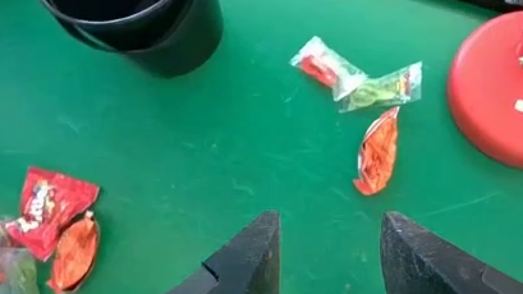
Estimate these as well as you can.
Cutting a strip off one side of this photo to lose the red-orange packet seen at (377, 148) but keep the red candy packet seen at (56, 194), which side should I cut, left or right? right
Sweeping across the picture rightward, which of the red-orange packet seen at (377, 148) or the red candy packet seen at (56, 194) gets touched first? the red candy packet
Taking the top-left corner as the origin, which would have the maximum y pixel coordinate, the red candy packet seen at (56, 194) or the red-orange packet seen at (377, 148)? the red candy packet
